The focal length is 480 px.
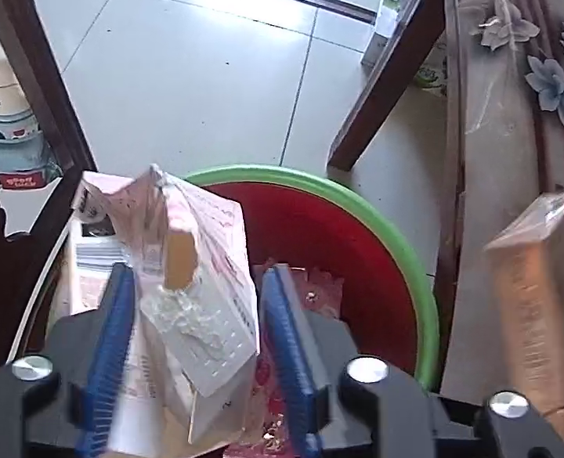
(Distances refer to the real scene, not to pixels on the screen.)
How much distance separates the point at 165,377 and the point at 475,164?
0.875ft

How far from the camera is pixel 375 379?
8.2 centimetres

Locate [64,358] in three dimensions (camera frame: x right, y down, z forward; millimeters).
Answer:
(-40, 26, 82)

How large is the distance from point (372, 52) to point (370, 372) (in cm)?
127.7

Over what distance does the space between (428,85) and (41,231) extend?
111.4 cm

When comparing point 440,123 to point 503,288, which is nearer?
point 503,288

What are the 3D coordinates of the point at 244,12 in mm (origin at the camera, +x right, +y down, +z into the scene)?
(-95, -610, 1263)

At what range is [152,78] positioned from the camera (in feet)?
3.676

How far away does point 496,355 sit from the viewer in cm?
24.4

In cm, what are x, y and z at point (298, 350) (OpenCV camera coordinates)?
(0.4, 2.3, 9.2)

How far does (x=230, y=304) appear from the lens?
0.387 ft

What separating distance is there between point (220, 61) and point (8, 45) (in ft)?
2.988

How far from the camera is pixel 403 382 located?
82mm

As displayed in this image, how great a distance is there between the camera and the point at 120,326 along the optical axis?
0.096 m

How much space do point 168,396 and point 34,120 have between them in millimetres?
393

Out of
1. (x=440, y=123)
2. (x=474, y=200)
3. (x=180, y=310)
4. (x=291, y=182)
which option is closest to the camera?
(x=180, y=310)

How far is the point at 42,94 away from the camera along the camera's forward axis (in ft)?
1.184

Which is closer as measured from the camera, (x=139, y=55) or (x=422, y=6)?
(x=422, y=6)

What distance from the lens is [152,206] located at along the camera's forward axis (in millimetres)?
122

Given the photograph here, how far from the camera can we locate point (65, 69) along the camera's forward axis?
108.3 centimetres

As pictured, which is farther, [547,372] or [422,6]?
[422,6]

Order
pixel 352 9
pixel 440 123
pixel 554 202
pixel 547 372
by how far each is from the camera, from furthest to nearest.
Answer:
pixel 352 9 > pixel 440 123 > pixel 554 202 > pixel 547 372

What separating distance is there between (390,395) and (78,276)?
9.7cm
